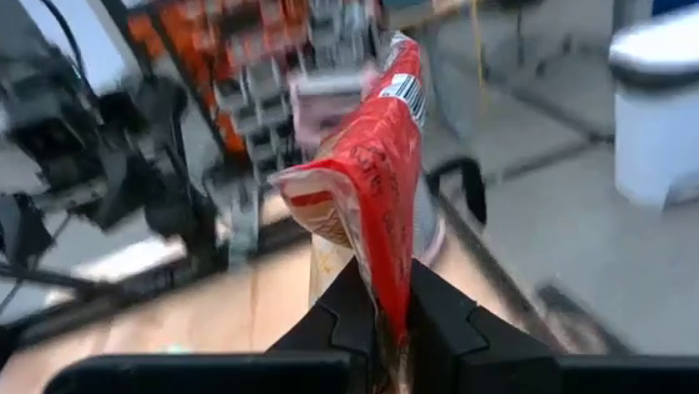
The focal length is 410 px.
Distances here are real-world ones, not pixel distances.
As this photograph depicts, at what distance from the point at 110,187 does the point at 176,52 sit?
2.236 meters

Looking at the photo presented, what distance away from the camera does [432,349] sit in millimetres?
69

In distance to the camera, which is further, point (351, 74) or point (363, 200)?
point (351, 74)

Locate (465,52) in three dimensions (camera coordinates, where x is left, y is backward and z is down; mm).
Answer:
(-831, -2921, -1035)

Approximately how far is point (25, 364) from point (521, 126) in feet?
7.493

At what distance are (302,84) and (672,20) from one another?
156.3cm

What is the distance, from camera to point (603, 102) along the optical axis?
2.187 m

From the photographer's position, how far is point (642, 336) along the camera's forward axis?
1.168 m

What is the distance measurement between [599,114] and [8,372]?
8.105ft

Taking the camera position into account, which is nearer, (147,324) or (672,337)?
(147,324)

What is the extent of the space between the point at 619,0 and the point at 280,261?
277.2 centimetres

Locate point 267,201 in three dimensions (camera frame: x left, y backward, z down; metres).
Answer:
(0.154, -0.750, 0.008)

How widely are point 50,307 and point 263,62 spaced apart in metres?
1.653

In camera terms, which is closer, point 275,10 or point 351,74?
point 351,74

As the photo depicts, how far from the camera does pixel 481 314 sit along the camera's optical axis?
71 millimetres

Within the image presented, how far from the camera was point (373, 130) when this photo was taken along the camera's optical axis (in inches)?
3.58

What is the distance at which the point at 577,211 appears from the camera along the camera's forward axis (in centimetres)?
162.3

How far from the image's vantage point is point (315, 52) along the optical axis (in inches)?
81.81

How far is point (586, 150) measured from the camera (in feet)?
6.283

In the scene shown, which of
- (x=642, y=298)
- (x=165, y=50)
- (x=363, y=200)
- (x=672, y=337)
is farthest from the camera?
(x=165, y=50)

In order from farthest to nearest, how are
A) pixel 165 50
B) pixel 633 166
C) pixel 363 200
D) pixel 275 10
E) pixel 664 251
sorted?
pixel 165 50, pixel 275 10, pixel 633 166, pixel 664 251, pixel 363 200

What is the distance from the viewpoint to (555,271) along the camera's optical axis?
4.693 feet

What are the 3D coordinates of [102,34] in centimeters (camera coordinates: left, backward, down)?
(270.1, -432.6, -177.7)
